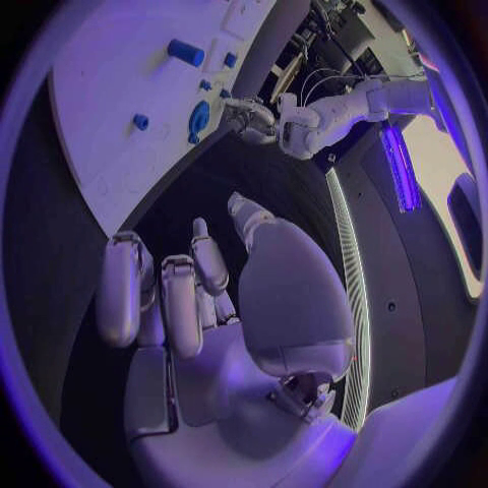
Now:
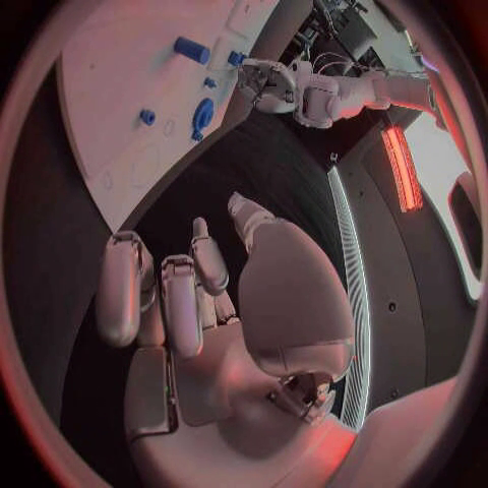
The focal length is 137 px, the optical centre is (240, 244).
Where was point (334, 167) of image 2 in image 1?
[333, 168]
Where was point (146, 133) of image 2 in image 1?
[141, 138]
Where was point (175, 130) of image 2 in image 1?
[171, 134]
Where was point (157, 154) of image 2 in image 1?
[152, 158]
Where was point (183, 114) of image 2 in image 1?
[179, 117]
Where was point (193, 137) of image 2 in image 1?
[190, 140]
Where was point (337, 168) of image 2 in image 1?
[335, 169]
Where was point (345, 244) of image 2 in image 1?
[343, 245]
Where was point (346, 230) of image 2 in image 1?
[344, 231]
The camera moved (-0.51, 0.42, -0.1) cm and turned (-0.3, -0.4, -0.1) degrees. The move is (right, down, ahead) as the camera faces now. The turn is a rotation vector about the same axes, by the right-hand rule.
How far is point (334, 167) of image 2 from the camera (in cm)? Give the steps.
Match in image 1: (333, 168)
Lens distortion: too large to triangulate
Depth ≈ 205.4 cm
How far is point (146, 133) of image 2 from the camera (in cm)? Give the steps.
Match in image 1: (141, 138)
Lens distortion: too large to triangulate
Depth ≈ 13.4 cm
